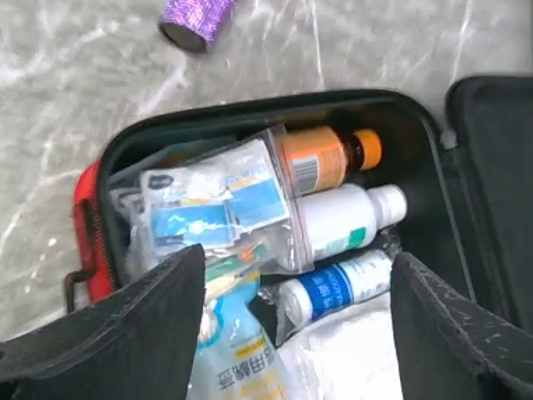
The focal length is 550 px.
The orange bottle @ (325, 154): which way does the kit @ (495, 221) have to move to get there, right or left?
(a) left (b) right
a
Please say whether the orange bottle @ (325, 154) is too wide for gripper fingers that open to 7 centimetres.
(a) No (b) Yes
a
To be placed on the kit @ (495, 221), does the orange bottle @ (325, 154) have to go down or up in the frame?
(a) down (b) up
a
